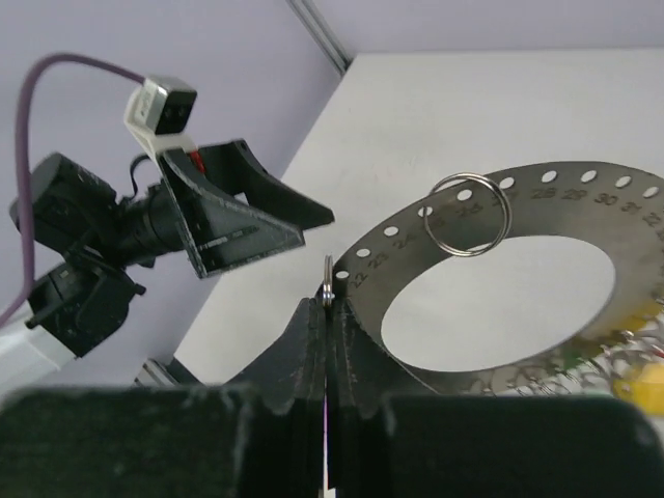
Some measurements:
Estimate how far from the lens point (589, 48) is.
62.5 cm
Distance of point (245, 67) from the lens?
82.3 cm
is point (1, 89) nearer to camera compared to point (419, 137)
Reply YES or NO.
YES
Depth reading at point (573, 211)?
15.5 cm
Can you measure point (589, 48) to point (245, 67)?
56.0 cm
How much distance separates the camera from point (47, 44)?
60.9 cm
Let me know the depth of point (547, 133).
60.5 cm
